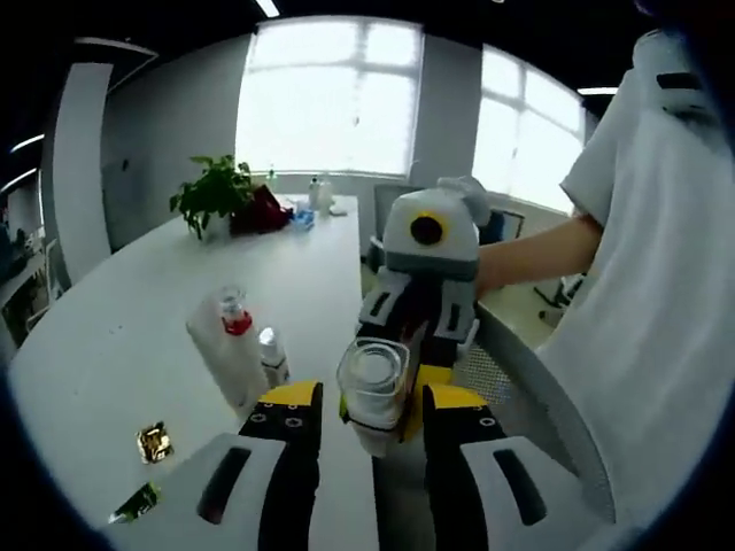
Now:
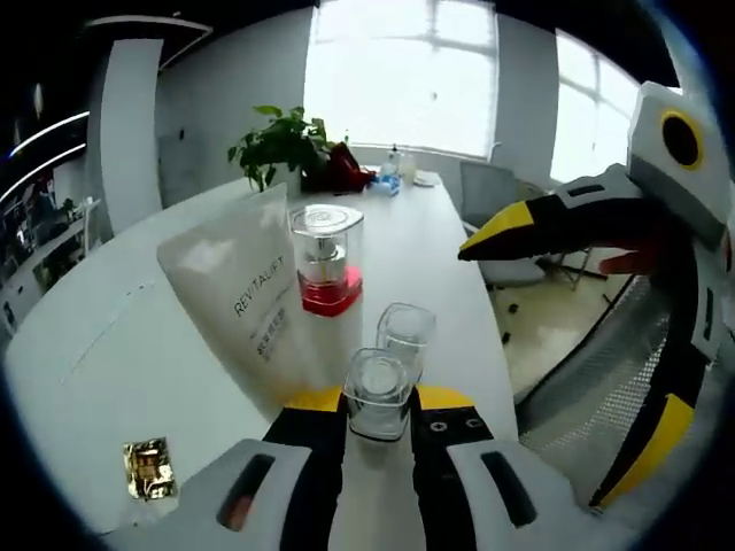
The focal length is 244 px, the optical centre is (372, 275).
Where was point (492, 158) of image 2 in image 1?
[410, 176]
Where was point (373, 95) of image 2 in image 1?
[300, 124]
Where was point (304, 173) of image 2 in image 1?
[234, 214]
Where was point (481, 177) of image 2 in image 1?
[395, 198]
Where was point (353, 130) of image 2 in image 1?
[279, 160]
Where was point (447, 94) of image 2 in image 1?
[369, 118]
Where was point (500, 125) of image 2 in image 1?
[419, 144]
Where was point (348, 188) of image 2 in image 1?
[269, 226]
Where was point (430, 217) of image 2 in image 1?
[333, 249]
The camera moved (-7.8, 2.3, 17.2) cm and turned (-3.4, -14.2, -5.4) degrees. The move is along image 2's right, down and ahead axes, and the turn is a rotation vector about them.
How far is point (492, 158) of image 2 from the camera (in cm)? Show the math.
Match in image 1: (410, 176)
Lens distortion: too large to triangulate
Depth ≈ 182.1 cm
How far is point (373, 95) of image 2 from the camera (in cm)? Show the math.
Match in image 1: (300, 124)
Lens distortion: too large to triangulate
Depth ≈ 177.2 cm
